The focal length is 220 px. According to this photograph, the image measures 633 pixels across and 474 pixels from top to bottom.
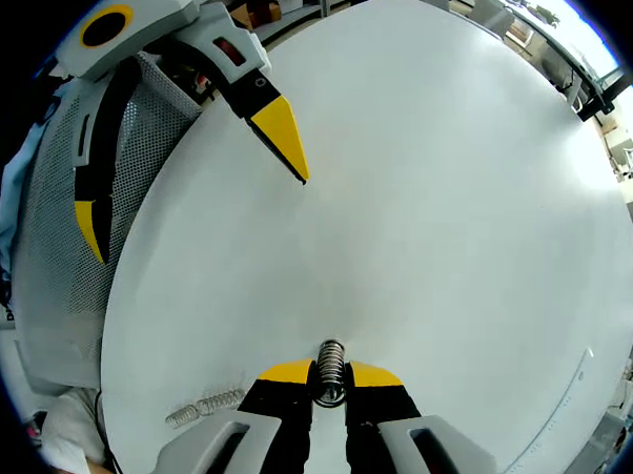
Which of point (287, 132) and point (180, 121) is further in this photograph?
point (180, 121)

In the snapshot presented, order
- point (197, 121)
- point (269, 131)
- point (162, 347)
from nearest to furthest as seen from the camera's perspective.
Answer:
point (269, 131) → point (162, 347) → point (197, 121)

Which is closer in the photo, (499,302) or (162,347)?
(499,302)

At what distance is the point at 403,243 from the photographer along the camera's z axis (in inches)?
5.82

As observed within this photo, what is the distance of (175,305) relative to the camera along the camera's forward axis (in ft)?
0.513

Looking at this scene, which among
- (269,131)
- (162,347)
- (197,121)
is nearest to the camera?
(269,131)

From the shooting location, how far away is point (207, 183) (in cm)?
17.0

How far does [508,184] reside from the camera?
146 millimetres

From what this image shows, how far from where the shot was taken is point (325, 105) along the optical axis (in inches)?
6.74

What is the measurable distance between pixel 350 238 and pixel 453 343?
0.114m

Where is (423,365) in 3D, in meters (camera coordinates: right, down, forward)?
(0.079, 0.094, 0.132)

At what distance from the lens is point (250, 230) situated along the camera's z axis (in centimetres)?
15.9

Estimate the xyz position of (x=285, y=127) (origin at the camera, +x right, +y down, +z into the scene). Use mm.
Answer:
(-16, -56, 104)

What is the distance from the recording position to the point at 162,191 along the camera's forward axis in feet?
0.573

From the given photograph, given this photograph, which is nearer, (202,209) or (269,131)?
(269,131)

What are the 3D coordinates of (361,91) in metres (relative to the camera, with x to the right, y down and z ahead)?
(0.039, -0.135, 0.171)

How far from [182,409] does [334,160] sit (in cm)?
26.4

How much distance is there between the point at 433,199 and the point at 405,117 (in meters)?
0.078

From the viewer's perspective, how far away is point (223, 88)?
9.3 cm

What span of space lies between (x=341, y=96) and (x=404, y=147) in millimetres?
74

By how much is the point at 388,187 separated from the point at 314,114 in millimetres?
89

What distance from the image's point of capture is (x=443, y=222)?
0.147m

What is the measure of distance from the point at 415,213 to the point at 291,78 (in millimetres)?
174
